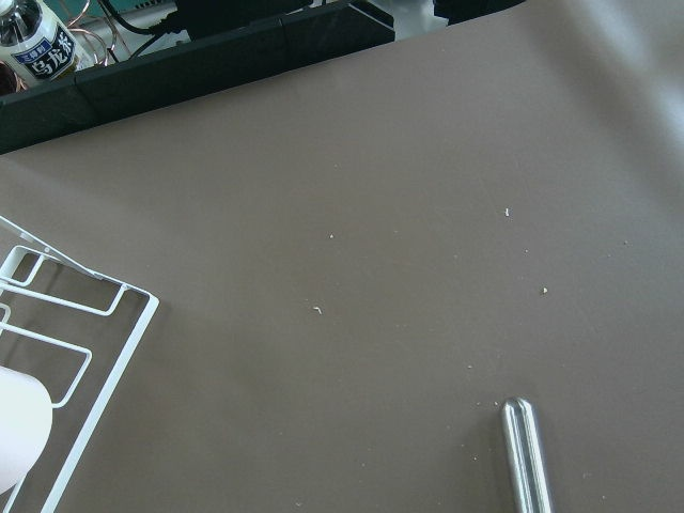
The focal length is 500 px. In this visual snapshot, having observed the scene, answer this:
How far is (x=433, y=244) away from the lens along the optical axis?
0.41m

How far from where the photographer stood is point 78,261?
16.33 inches

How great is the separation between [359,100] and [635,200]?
9.89 inches

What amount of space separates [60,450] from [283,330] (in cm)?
18.3

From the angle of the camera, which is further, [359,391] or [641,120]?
[641,120]

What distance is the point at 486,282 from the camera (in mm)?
392

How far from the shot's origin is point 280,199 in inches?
16.78

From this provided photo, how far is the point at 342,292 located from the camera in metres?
0.40

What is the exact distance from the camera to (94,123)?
0.46m

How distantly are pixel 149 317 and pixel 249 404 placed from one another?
0.11 meters

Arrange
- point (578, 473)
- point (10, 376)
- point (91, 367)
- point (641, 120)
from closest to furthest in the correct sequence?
point (10, 376), point (578, 473), point (91, 367), point (641, 120)

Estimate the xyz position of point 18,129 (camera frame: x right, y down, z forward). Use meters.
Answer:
(-0.287, -0.115, 0.439)

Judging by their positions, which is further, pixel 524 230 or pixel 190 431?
pixel 524 230

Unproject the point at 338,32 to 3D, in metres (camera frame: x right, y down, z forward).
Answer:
(-0.004, -0.208, 0.457)

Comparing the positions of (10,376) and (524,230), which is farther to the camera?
(524,230)

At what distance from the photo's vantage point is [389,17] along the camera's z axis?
0.47 m

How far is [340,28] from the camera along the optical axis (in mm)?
454

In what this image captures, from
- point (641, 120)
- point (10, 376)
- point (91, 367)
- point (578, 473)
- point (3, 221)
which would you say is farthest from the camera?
point (641, 120)

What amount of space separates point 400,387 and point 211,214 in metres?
0.21

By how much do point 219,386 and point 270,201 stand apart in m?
0.16

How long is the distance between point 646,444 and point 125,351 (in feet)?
1.26

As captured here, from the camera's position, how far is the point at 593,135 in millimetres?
434

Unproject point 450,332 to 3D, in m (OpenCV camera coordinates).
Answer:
(0.082, 0.056, 0.379)
